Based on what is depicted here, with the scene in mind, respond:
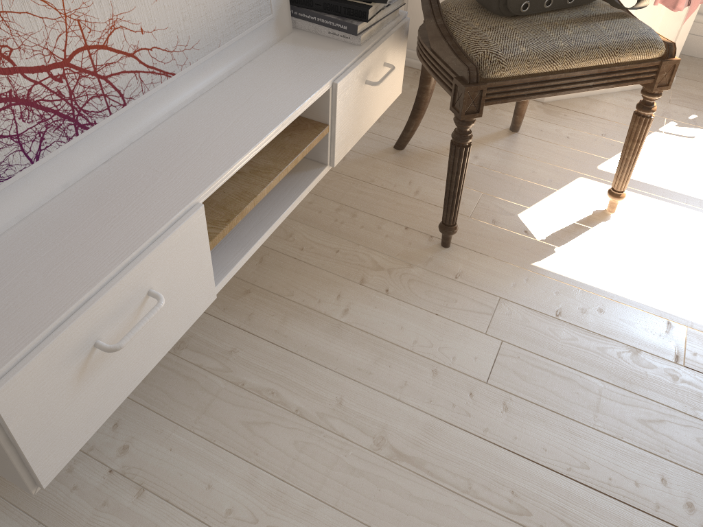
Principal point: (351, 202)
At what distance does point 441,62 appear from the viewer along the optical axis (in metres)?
1.26

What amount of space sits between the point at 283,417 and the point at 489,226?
0.70 m

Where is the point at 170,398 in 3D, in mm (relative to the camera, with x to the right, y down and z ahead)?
(-324, 351, 1085)

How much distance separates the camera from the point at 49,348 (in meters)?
0.64

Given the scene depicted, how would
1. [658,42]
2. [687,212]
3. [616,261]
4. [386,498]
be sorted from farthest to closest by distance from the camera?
[687,212] > [616,261] > [658,42] > [386,498]

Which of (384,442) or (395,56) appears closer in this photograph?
(384,442)

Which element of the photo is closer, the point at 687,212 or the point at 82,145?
the point at 82,145

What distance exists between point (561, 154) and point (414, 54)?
643 mm

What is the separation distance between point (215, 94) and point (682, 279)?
1.10 metres

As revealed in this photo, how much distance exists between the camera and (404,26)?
135 cm

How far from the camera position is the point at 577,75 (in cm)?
125

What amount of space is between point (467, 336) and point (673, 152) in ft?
3.28

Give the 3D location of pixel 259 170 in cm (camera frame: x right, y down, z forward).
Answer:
(-16, -6, 104)

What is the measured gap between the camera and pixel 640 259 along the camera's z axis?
4.67 ft

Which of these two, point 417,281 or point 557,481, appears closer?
point 557,481

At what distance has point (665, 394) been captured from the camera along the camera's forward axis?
1140 mm

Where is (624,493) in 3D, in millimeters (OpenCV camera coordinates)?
(447, 476, 992)

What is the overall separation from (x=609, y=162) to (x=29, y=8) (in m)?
1.51

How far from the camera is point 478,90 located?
1180 mm

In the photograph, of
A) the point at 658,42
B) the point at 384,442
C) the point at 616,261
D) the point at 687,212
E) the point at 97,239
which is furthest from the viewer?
the point at 687,212

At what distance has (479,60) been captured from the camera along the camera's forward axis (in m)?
1.18

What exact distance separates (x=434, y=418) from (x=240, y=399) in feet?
1.15

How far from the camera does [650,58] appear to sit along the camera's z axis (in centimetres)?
129
